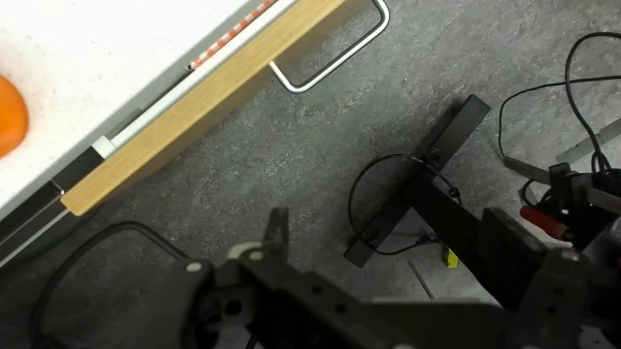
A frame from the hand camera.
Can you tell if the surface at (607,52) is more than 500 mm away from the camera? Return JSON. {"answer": true}
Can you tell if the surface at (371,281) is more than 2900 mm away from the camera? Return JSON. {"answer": false}
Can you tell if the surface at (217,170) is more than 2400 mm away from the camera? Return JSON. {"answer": false}
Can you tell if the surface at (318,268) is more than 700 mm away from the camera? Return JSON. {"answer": true}
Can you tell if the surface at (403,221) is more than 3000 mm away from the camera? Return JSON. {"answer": false}
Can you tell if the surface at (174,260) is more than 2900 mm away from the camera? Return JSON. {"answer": false}
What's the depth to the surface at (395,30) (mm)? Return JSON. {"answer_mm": 1013}
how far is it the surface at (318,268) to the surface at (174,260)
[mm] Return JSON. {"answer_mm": 480}
